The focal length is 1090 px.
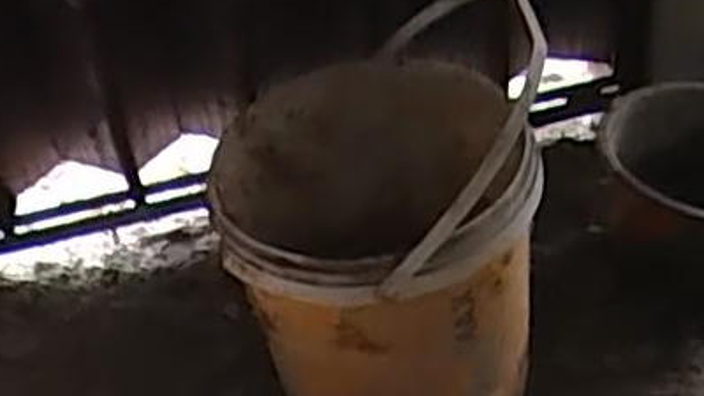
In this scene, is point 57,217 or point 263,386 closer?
point 263,386

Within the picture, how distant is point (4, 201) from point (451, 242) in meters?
0.696

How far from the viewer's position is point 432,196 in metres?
1.131

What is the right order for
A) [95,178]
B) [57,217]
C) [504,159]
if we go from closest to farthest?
[504,159]
[57,217]
[95,178]

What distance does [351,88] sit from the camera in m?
1.115

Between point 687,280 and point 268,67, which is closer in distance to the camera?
point 687,280

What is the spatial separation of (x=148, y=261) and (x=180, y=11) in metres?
0.328

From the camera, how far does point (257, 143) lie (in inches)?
42.99

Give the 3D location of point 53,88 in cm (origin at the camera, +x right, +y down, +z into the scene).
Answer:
(-34.8, -12.7, 128.4)

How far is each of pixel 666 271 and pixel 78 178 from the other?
1.021 metres

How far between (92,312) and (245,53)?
36.7cm

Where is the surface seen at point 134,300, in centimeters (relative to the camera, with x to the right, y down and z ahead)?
(-26.8, 12.6, 134.7)

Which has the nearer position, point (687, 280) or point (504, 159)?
point (504, 159)

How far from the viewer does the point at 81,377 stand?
122.2 centimetres

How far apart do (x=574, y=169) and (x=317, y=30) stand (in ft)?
1.349

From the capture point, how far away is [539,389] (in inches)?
45.12

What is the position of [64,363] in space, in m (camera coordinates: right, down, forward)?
(-0.328, 0.188, 1.244)

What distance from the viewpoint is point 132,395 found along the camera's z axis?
118.8 cm

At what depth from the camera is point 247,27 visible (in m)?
1.330

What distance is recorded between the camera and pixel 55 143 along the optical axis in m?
1.346

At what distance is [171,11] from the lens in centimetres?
130.0

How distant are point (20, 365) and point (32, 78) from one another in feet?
1.080

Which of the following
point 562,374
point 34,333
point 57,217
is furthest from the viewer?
point 57,217
